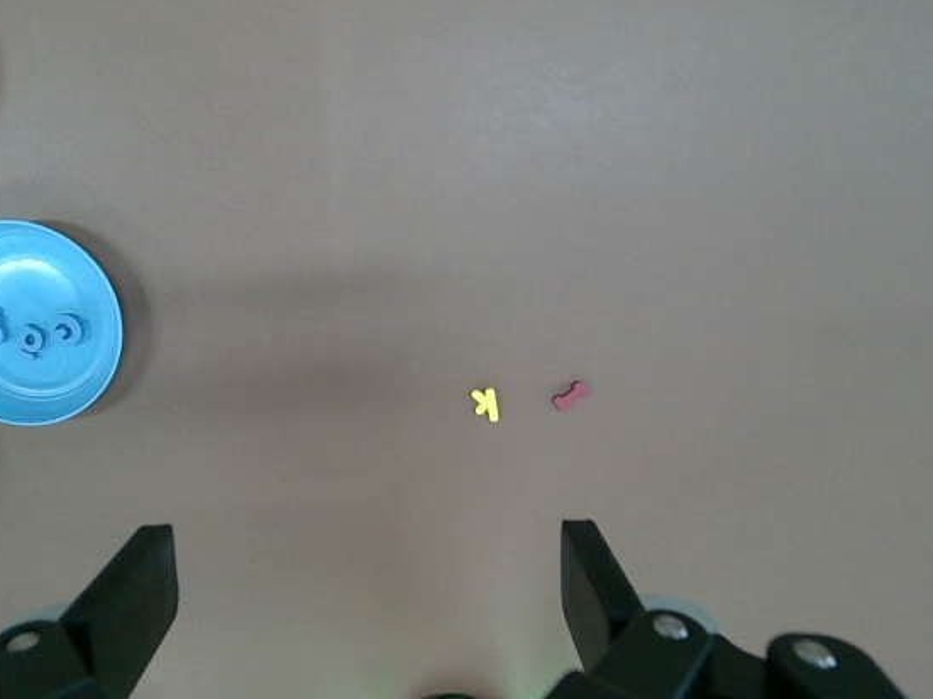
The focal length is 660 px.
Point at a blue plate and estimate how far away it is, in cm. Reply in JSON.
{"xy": [19, 317], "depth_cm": 62.9}
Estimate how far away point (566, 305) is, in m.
0.622
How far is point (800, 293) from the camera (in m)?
0.613
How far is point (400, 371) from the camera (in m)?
0.638
